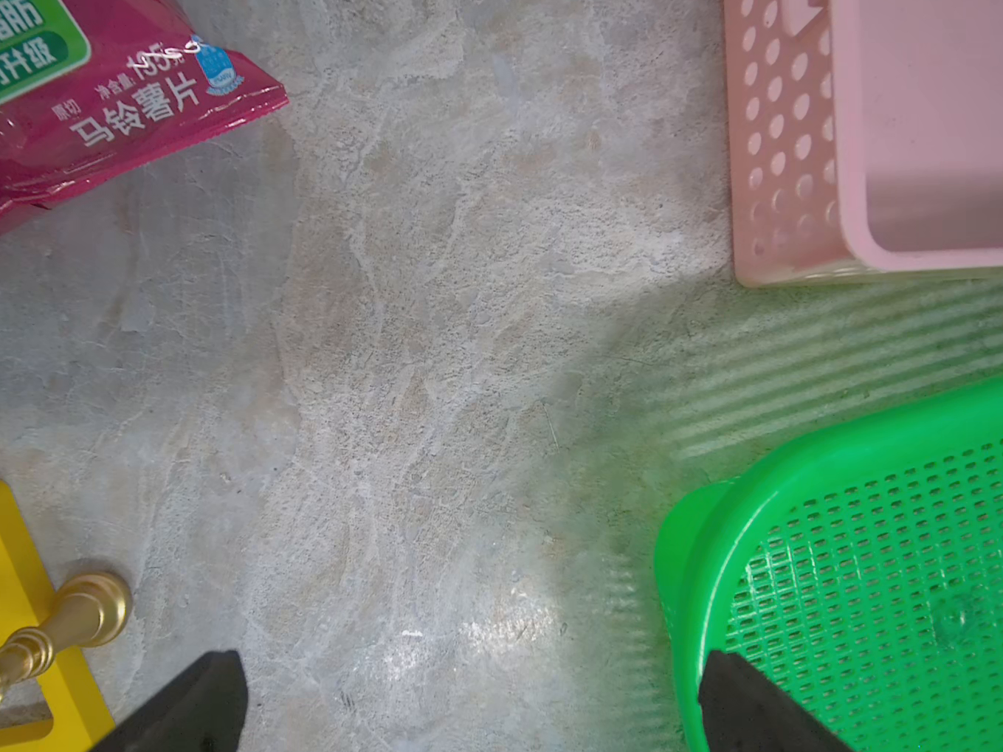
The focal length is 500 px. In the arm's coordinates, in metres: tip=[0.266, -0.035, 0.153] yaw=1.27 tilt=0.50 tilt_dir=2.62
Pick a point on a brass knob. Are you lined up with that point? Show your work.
Brass knob: pixel (38, 642)
Where the gripper would land: (440, 503)
Gap right in the picture ≈ -0.149 m
Gap up in the picture ≈ -0.036 m
Picture right, in the arm's axes = (cos(yaw), sin(yaw)) = (cos(1.27), sin(1.27)) = (0.296, 0.955)
Picture up, in the arm's axes = (-sin(yaw), cos(yaw)) = (-0.955, 0.296)
Move = gap right × picture right + gap up × picture up = -0.149 × (0.296, 0.955) + (-0.036) × (-0.955, 0.296) = (-0.010, -0.153) m
Goal = tip + move = (0.266, -0.035) + (-0.010, -0.153) = (0.256, -0.188) m
Length of the move = √((-0.010)² + (-0.153)²) = 0.153 m
Lined up (within 0.02 m)? 0.153 ≥ 0.02, so no
